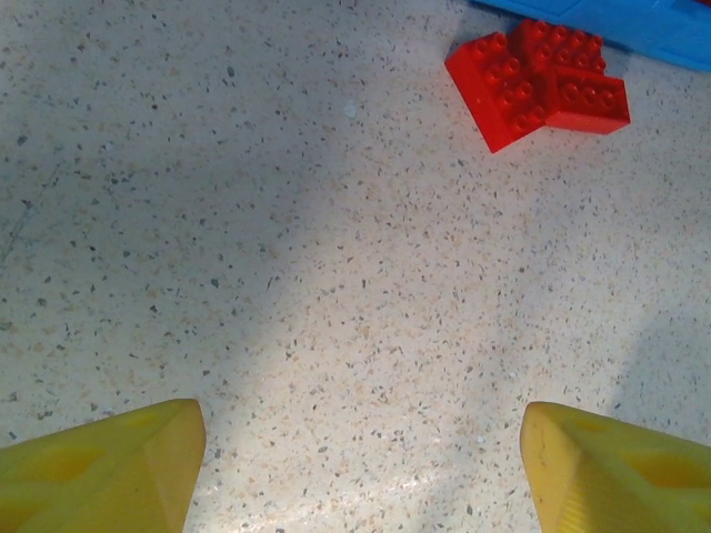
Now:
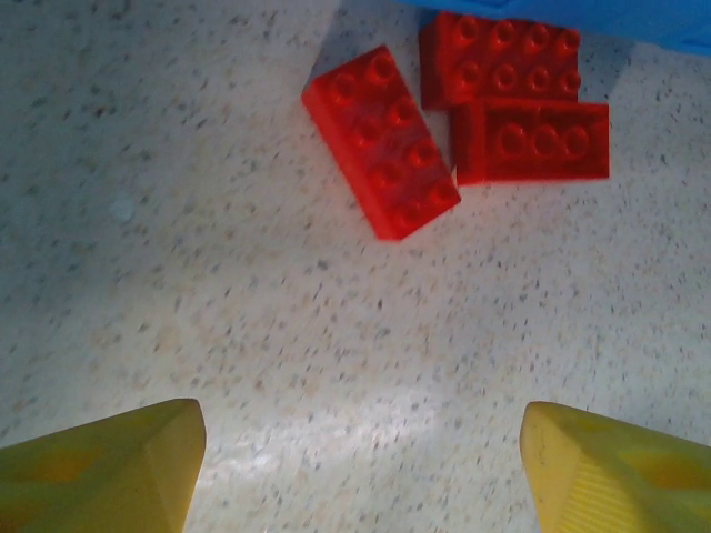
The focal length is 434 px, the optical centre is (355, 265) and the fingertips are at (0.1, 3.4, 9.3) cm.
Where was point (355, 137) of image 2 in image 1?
[488, 75]
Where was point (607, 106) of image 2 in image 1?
[622, 81]
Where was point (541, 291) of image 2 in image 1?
[593, 205]
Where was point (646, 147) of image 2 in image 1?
[645, 122]
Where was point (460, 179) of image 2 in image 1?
[545, 110]
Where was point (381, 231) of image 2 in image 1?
[498, 139]
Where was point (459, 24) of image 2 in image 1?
[536, 25]
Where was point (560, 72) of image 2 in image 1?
[593, 58]
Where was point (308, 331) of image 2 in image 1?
[453, 205]
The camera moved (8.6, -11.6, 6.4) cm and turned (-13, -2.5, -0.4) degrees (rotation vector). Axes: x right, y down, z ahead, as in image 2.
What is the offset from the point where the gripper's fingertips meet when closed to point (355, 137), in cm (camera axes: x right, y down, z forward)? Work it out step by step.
Same point in image 1: (488, 75)
Lens distortion: small
Without the rotation = (488, 75) rotated by (13, 2.5, 0.4) degrees = (532, -61)
Shift in y = -61 - 137 = -198 px
Pixels from centre = -61 - 265 = -326 px
Depth = (focal length · move down - pixels from centre · move ahead) / shift = (434 · (-11.6) - (-326) · 6.4) / (-198) = (-5034.4 - (-2086.4)) / (-198) = -2948 / (-198) = 14.9 cm
Right of the camera = (x - centre x) · depth / focal length = (355 - 355) · 14.9 / 434 = 0.0 cm
Down from the camera = (y - centre y) · depth / focal length = (137 - 265) · 14.9 / 434 = -4.4 cm
From the fingertips = (right, down, depth) - fingertips = (0.0, -4.4, 14.9) - (0.1, 3.4, 9.3) = (-0.1, -7.8, 5.6) cm
Between the fingers? no
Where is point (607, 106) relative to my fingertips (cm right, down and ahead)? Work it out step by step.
Same point in image 1: (622, 81)
Lens distortion: small
Without the rotation = (622, 81) rotated by (13, 2.5, 0.4) degrees = (691, -56)
Shift in y = -56 - 106 = -162 px
Pixels from centre = -56 - 265 = -321 px
Depth = (focal length · move down - pixels from centre · move ahead) / shift = (434 · (-11.6) - (-321) · 6.4) / (-162) = (-5034.4 - (-2054.4)) / (-162) = -2980 / (-162) = 18.4 cm
Right of the camera ≈ 10.8 cm
Down from the camera ≈ -6.9 cm
From the fingertips = (right, down, depth) - fingertips = (10.8, -6.9, 18.4) - (0.1, 3.4, 9.3) = (10.7, -10.3, 9.1) cm
Between the fingers? no
